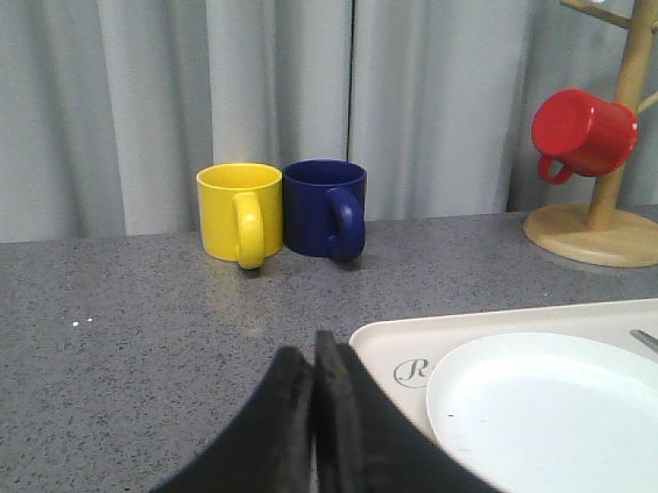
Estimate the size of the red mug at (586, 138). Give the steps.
Actual size ≈ 8.5 cm
Edge pixels: (577, 90), (593, 175)
Apparent size = √((593 − 577)² + (175 − 90)²) = 86 px
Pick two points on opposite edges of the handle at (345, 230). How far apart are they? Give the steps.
Actual size ≈ 7.1 cm
Edge pixels: (345, 190), (345, 261)
Apparent size = 261 − 190 = 71 px
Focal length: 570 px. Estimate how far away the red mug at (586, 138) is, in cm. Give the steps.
Depth = focal length × actual size / apparent size = 570 × 8.5 / 86 = 56.3 cm
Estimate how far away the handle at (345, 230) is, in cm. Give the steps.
Depth = focal length × actual size / apparent size = 570 × 7.1 / 71 = 57.0 cm
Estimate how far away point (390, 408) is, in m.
0.09
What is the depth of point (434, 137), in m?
0.67
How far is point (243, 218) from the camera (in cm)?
53.5
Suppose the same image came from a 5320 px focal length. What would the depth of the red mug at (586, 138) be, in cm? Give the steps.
Depth = focal length × actual size / apparent size = 5320 × 8.5 / 86 = 525.8 cm
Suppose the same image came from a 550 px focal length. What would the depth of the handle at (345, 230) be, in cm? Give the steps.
Depth = focal length × actual size / apparent size = 550 × 7.1 / 71 = 55.0 cm
